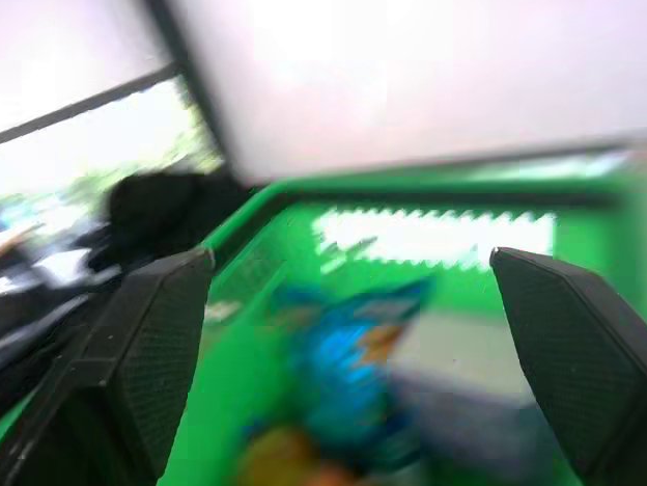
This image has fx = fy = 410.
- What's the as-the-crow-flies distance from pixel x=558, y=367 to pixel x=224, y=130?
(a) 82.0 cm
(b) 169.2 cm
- (a)
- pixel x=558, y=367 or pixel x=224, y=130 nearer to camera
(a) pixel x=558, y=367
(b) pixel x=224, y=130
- (a)
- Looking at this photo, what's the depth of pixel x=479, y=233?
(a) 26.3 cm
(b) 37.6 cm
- (a)
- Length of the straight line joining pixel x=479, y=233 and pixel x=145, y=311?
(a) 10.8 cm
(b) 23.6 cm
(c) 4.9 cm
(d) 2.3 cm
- (b)
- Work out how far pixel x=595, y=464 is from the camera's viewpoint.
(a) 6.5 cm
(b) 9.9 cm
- (a)
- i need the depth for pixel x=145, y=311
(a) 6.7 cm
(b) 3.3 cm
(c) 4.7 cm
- (a)
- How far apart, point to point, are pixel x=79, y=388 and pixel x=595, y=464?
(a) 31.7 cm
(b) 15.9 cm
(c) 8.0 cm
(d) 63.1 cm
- (c)
